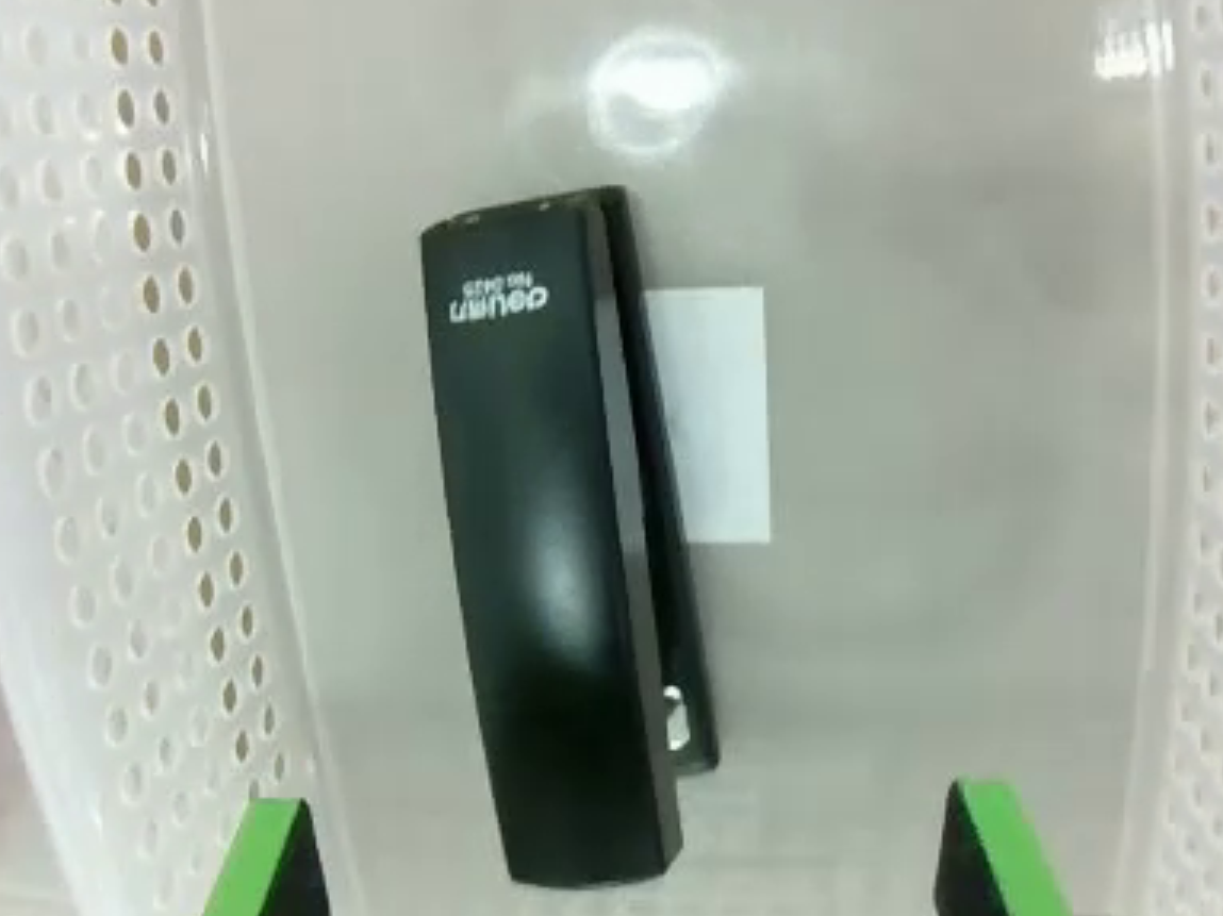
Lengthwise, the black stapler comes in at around 11 cm.
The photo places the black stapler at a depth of 18 cm.
